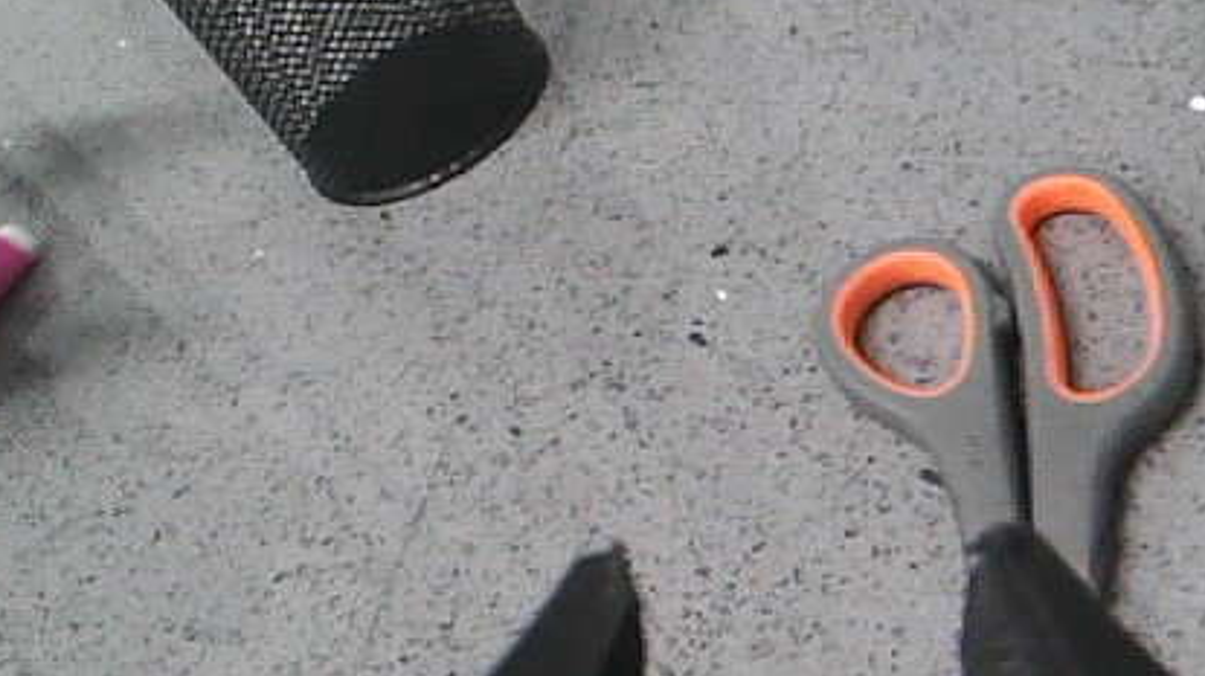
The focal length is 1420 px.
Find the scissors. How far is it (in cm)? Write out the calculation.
Pixel: (1046, 465)
Edges: (936, 462), (1180, 271)
Span in the image = √((1180 - 936)² + (462 - 271)²) = 310 px
True span ≈ 6.3 cm
Depth = focal length · true span / span in the image = 1420 · 6.3 / 310 = 28.9 cm
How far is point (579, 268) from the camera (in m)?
0.367
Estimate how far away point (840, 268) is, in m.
0.334
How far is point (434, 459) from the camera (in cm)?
33.6
